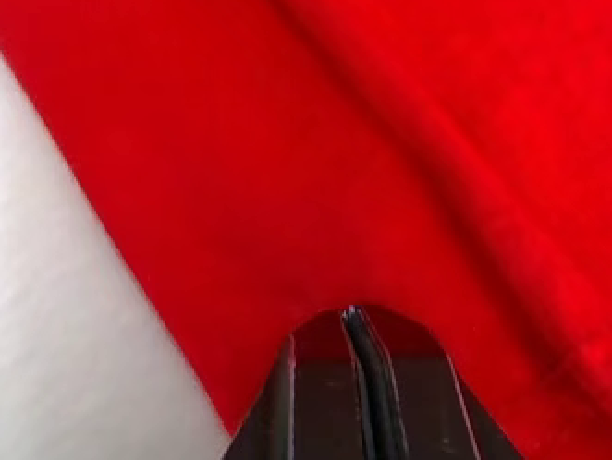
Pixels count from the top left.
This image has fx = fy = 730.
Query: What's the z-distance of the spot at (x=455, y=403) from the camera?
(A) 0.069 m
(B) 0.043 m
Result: (A)
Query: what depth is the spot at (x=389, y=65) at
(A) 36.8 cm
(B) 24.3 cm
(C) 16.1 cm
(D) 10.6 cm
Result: (D)
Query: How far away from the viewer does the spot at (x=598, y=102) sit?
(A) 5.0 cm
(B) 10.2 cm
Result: (B)
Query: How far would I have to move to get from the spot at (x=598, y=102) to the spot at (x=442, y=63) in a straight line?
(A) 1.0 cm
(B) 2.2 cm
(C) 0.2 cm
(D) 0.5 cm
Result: (B)
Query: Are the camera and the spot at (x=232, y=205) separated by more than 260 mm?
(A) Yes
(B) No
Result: (B)
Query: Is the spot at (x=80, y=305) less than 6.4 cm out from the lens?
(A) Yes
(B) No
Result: (B)
